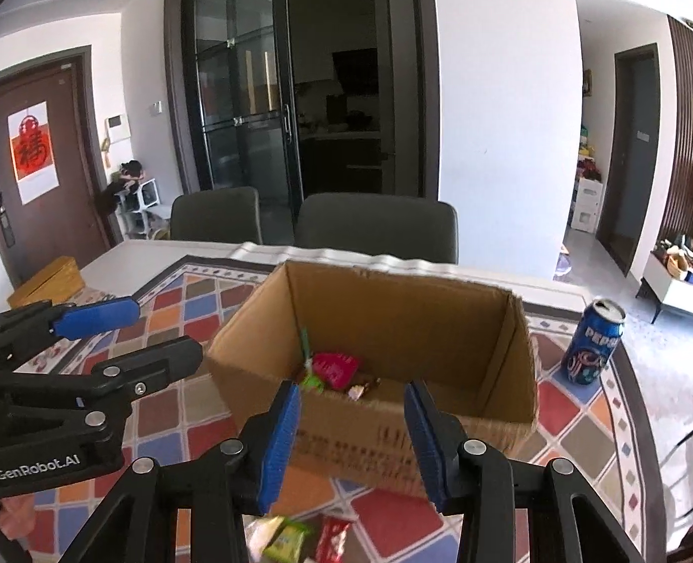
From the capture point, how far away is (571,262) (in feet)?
6.86

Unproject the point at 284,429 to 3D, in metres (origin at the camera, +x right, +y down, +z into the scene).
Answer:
(-0.020, 0.047, 0.090)

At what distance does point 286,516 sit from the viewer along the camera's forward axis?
222 millimetres

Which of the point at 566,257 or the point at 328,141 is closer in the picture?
the point at 566,257

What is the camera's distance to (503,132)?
3.348 ft

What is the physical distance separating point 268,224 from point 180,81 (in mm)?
1146

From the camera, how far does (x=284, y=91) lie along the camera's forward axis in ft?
4.38

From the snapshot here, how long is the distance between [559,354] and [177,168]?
212.1cm

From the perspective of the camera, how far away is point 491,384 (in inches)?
10.81

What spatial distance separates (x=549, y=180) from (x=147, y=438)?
4.800 ft

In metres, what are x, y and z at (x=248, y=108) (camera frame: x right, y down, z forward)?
(-0.547, -0.980, 1.477)

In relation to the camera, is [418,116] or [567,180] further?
[418,116]

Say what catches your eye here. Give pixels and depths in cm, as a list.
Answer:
- cardboard box [377,350]: 33.4 cm

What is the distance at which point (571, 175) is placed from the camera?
987 millimetres

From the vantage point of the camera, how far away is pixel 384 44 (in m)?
1.18

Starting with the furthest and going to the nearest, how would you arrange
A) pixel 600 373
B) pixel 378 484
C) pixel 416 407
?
pixel 600 373 → pixel 378 484 → pixel 416 407

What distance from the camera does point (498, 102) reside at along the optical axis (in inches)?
38.04

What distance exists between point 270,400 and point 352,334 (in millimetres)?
150
